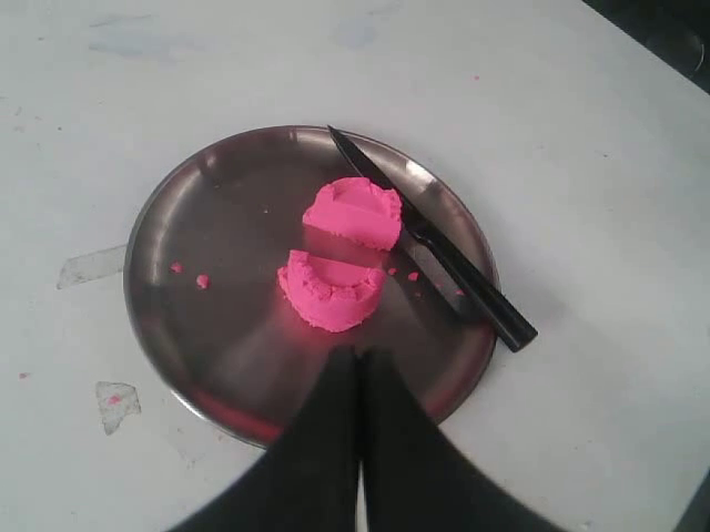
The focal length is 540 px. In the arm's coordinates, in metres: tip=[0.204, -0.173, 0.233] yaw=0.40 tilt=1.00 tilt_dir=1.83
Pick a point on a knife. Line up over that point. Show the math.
Knife: pixel (444, 249)
Where the gripper would land: below the image
Error right in the image ≈ 0.108 m
Error up in the image ≈ 0.186 m
Image right, in the arm's axes = (cos(yaw), sin(yaw)) = (cos(0.40), sin(0.40)) = (0.921, 0.389)
Image up, in the arm's axes = (-sin(yaw), cos(yaw)) = (-0.389, 0.921)
Move = error right × image right + error up × image up = 0.108 × (0.921, 0.389) + 0.186 × (-0.389, 0.921) = (0.027, 0.213) m
Goal = tip + move = (0.204, -0.173) + (0.027, 0.213) = (0.231, 0.040) m
Length of the move = √(0.027² + 0.213²) = 0.215 m
Lined up already (within 0.02 m)? 0.215 ≥ 0.02, so no
